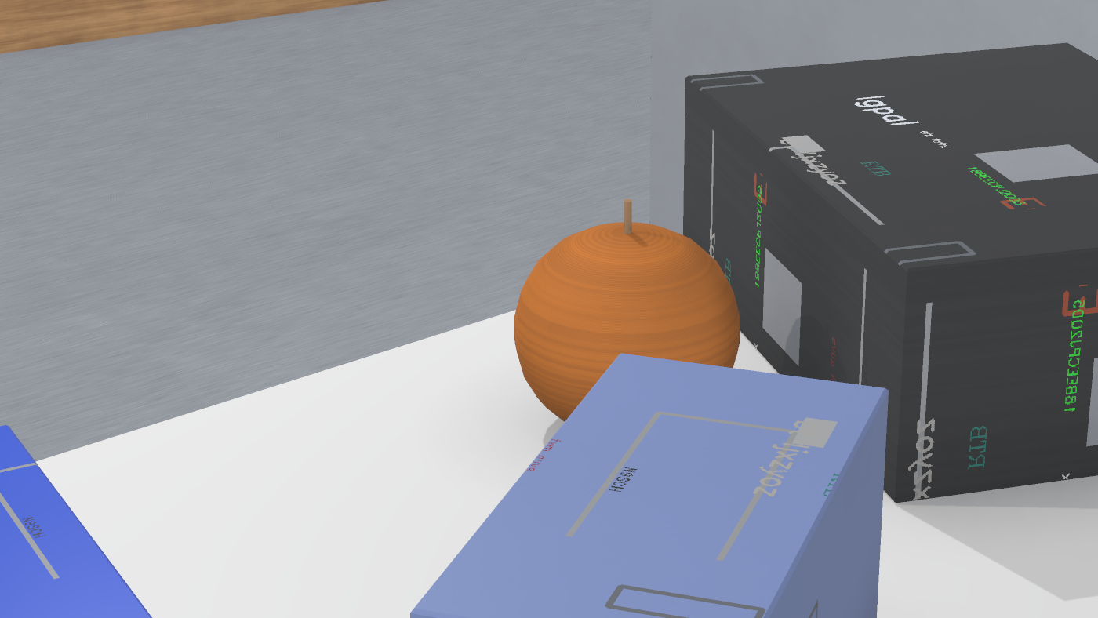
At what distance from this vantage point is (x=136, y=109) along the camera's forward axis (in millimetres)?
3760

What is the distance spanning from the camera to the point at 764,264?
0.757 metres

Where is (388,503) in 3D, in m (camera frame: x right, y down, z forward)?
(-0.046, 0.056, 0.674)

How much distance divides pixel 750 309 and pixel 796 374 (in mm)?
43

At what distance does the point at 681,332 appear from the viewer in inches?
26.76

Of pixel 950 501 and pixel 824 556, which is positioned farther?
pixel 950 501

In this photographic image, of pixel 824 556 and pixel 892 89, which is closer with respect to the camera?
pixel 824 556

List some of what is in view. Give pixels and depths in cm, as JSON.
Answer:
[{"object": "box", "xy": [918, 248], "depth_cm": 65.8}]

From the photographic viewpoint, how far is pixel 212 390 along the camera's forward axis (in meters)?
2.740

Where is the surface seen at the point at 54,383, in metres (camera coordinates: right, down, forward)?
(-0.585, 0.089, 2.763)

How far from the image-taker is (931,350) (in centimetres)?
65.5

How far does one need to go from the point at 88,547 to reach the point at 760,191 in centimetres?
32.1

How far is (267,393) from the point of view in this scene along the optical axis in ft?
2.447

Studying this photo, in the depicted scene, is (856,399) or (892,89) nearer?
(856,399)

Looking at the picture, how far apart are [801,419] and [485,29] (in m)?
3.680

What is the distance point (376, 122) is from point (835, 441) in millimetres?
3184

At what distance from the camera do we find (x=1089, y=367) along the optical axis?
671 millimetres

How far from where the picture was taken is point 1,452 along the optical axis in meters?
0.536
